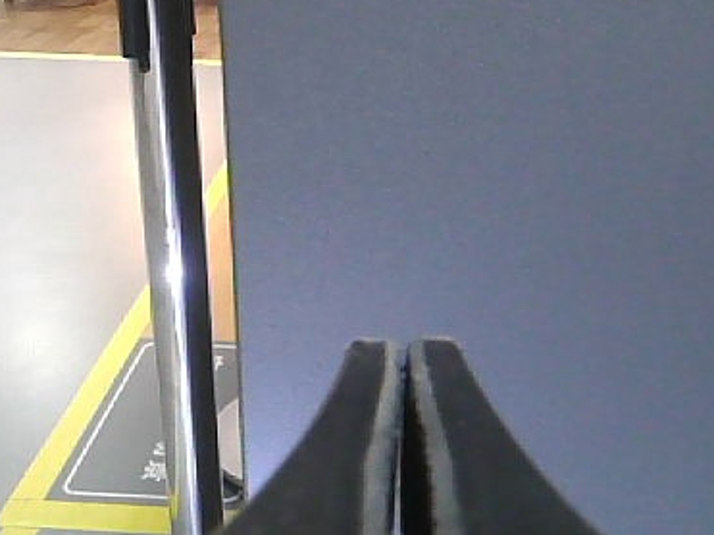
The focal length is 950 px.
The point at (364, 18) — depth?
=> 0.465 metres
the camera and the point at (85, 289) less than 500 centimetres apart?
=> Yes
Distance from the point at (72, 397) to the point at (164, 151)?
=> 0.967 metres
